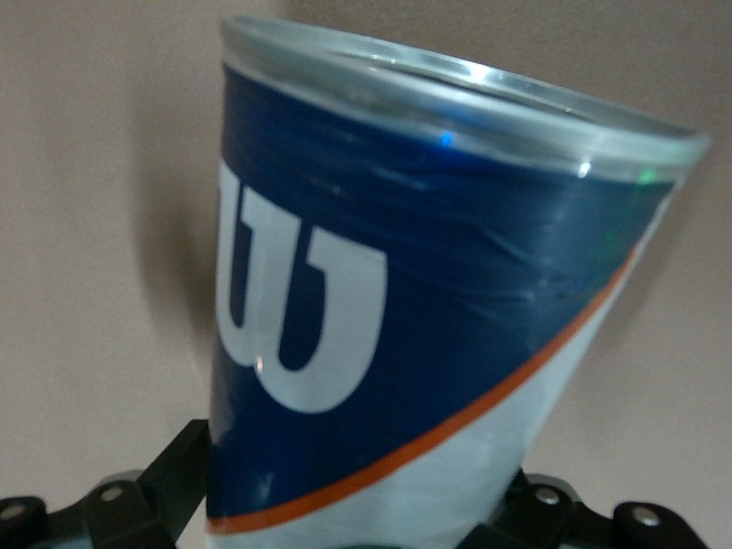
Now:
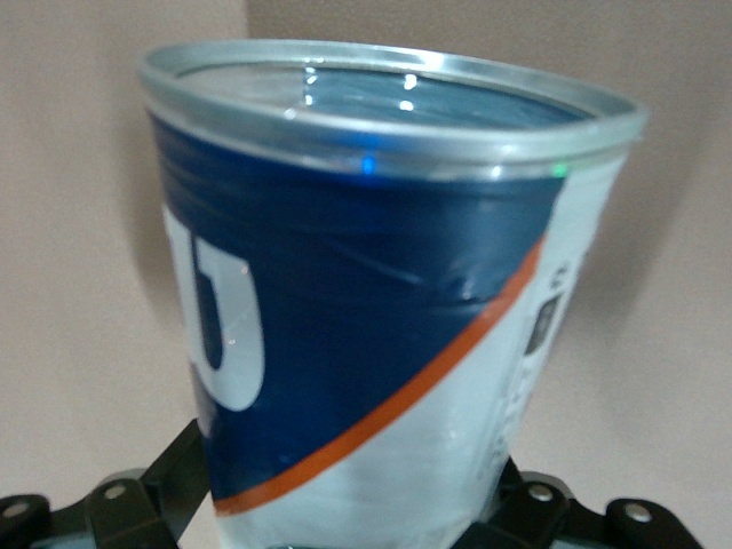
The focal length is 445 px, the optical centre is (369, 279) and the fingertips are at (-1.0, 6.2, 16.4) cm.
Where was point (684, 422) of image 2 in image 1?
[654, 435]
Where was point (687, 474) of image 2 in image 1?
[651, 486]
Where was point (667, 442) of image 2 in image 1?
[635, 453]
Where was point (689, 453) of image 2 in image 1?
[654, 465]
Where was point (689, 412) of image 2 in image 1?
[660, 425]
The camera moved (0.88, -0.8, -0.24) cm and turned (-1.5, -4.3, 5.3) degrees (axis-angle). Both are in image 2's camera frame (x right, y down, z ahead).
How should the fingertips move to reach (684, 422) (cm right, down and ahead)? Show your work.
Match in image 1: (654, 435)
Lens distortion: small
With the camera's turn undone = (654, 435) rotated by (1.5, 4.3, -5.3) degrees = (714, 400)
Parallax in x = 714 - 684 = 30 px
Pixels from centre = 714 - 369 = 345 px
Depth = (focal length · move right - pixels from centre · move ahead) / parallax = (445 · 0.88 - 345 · (-0.24)) / 30 = (391.6 - (-82.8)) / 30 = 474.4 / 30 = 15.8 cm
Right of the camera ≈ 11.3 cm
Down from the camera ≈ 5.2 cm
Offset = (right, down, depth) - fingertips = (11.3, 5.2, 15.8) - (-1.0, 6.2, 16.4) = (12.3, -1.0, -0.6) cm
Is that point where the fingertips would close? no
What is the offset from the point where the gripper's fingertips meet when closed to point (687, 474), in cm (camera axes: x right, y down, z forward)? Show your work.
Match in image 1: (651, 486)
Lens distortion: small
With the camera's turn undone = (651, 486) rotated by (1.5, 4.3, -5.3) degrees = (715, 453)
Parallax in x = 715 - 687 = 28 px
Pixels from centre = 715 - 369 = 346 px
Depth = (focal length · move right - pixels from centre · move ahead) / parallax = (445 · 0.88 - 346 · (-0.24)) / 28 = (391.6 - (-83.04)) / 28 = 474.64 / 28 = 17.0 cm
Right of the camera ≈ 12.3 cm
Down from the camera ≈ 7.5 cm
Offset = (right, down, depth) - fingertips = (12.3, 7.5, 17.0) - (-1.0, 6.2, 16.4) = (13.3, 1.3, 0.6) cm
Is that point where the fingertips would close? no
